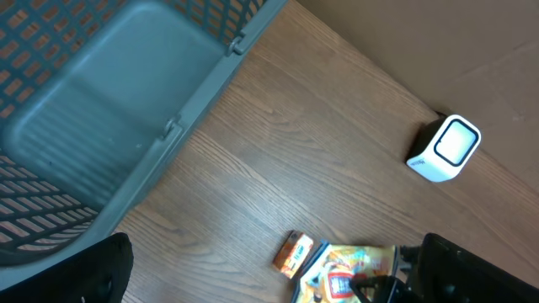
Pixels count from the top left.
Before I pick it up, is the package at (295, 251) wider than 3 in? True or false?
false
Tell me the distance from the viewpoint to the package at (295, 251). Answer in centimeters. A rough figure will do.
48 cm
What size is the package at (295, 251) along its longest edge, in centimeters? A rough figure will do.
7 cm
